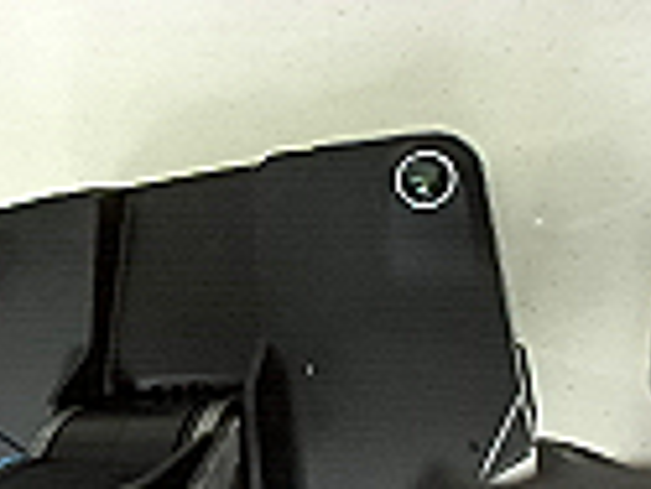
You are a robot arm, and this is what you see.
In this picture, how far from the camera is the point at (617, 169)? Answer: 66.7 centimeters.
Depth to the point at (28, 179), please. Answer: 87.9 centimeters.
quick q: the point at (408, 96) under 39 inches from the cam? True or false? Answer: True.
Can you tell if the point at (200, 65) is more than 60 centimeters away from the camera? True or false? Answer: True.
